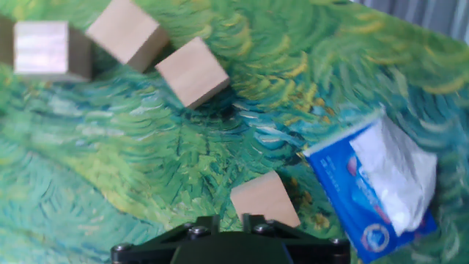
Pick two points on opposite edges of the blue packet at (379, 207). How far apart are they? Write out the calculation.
True size ~ 14.2 cm
Opposite edges: (342, 136), (400, 246)
Size in the image = sqrt((400 - 342)**2 + (246 - 136)**2) = 124 px
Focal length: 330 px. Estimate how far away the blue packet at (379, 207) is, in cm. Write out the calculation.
Distance = focal length * true size / size in the image = 330 * 14.2 / 124 = 37.8 cm
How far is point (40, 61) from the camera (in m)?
0.378
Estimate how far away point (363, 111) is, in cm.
43.3
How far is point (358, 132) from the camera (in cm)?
38.8
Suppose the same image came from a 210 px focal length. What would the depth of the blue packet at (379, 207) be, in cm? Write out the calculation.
Distance = focal length * true size / size in the image = 210 * 14.2 / 124 = 24.0 cm
